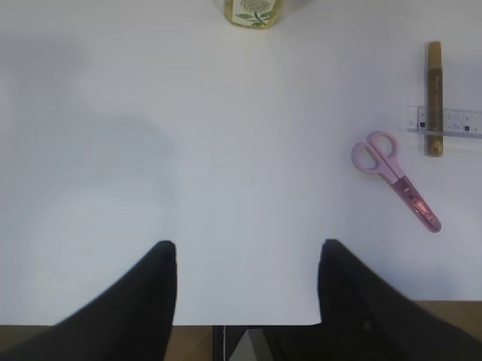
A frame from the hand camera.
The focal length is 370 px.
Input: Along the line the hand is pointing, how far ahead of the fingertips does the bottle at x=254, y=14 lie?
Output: 30.5 cm.
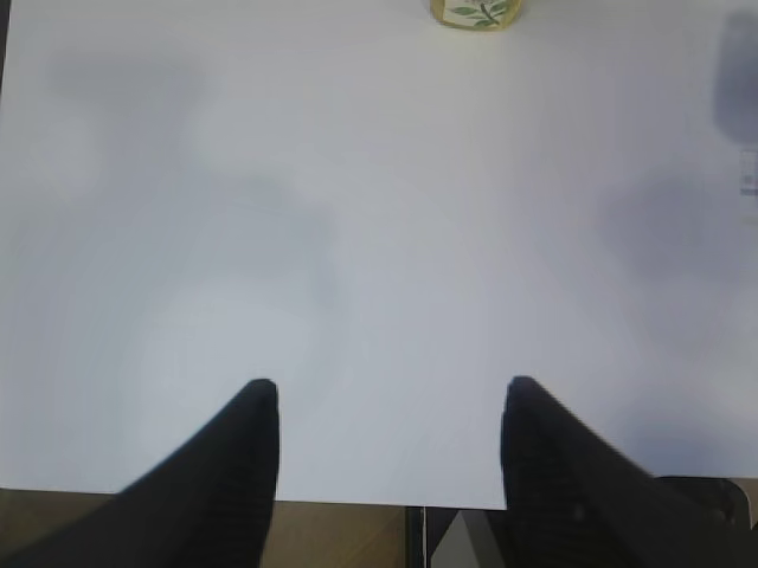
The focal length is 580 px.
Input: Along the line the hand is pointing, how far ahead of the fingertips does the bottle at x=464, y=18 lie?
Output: 31.5 cm.
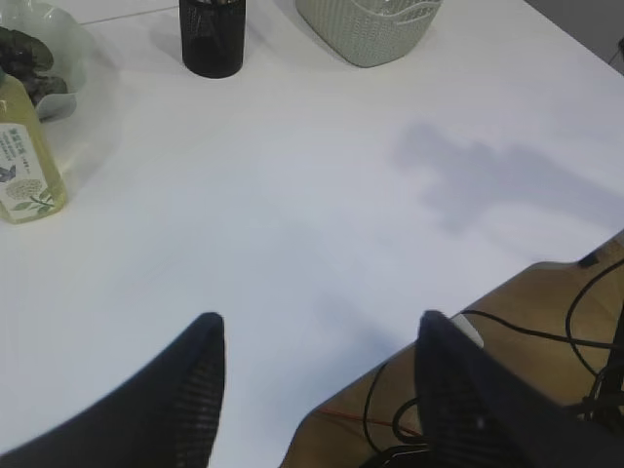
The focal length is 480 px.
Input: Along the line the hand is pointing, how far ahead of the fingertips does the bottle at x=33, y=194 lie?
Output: 31.5 cm.
